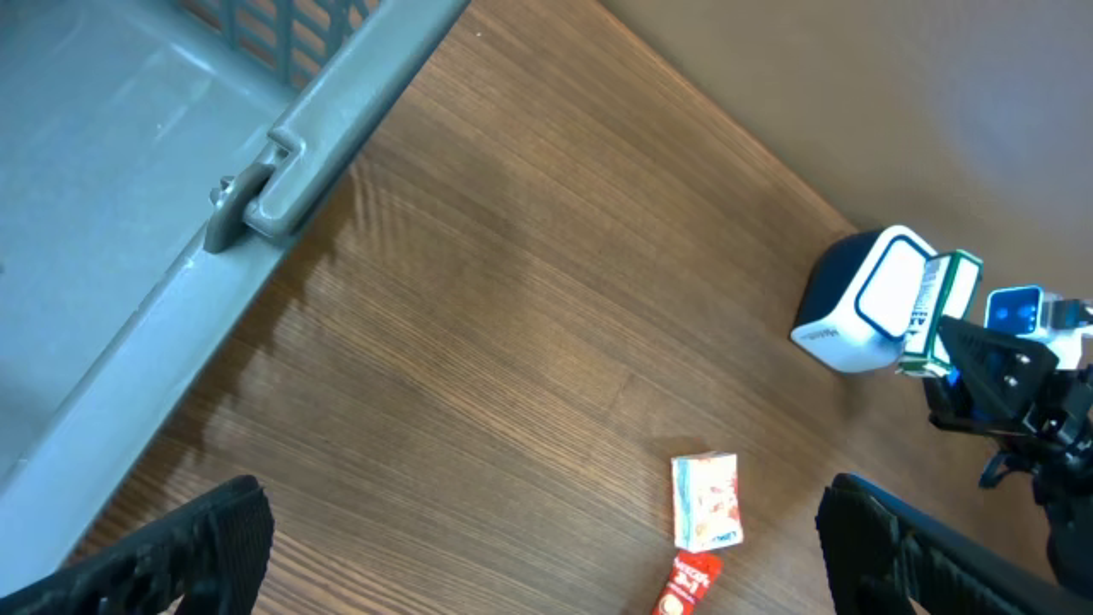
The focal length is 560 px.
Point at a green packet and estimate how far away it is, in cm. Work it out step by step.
Pixel: (953, 267)
Opposite edges: (924, 377), (958, 250)
Size in pixels = sqrt((958 - 924)^2 + (377 - 250)^2) = 131 px
Actual size: about 10.8 cm
Distance from the camera = focal length * actual size / size in pixels = 560 * 10.8 / 131 = 46.2 cm
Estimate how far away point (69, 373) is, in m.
0.323
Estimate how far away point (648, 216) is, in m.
0.492
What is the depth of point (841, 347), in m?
0.511
